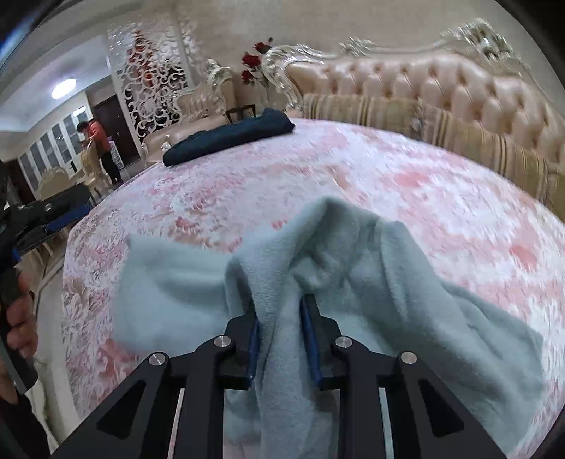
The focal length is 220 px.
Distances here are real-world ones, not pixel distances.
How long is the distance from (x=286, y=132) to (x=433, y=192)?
37.9cm

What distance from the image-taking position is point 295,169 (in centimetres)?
36.8

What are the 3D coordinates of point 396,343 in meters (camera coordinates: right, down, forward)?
(0.074, 0.063, 0.113)

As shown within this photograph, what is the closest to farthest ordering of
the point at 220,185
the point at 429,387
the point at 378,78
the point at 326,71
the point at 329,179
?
the point at 429,387, the point at 329,179, the point at 220,185, the point at 378,78, the point at 326,71

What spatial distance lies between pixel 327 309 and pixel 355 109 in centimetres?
82.7

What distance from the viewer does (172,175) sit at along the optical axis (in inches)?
18.06

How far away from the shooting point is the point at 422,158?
35.5 cm

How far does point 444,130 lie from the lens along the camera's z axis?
47.5cm

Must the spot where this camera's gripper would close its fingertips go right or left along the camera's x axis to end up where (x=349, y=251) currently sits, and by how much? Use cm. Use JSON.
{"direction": "right", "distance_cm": 4.6}

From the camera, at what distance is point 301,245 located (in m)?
0.131

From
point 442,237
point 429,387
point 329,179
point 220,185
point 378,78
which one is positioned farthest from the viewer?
point 378,78

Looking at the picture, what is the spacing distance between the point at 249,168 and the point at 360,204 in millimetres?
232

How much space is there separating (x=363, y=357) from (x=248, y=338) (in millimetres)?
46

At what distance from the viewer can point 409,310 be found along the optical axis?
106mm

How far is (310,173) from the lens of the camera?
1.141 feet

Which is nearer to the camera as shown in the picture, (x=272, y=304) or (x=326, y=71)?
(x=272, y=304)

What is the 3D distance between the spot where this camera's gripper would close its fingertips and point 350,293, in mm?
48

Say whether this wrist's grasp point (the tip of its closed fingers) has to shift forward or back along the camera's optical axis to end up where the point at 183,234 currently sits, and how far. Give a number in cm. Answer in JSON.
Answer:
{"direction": "forward", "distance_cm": 15.4}

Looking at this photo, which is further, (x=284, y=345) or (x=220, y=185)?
(x=220, y=185)

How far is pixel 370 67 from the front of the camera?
68.6 cm

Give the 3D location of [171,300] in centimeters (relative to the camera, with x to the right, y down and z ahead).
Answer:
(-9.0, 4.7, 16.1)

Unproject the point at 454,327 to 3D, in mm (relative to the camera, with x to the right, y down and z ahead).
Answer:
(100, 48, 87)

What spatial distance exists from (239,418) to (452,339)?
13.5 centimetres

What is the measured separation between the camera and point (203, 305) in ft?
0.518

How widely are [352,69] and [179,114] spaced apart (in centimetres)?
207.3

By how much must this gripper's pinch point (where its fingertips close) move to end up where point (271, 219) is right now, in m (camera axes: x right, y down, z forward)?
(-0.011, -0.068, 0.145)

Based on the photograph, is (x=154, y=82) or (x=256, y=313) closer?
(x=256, y=313)
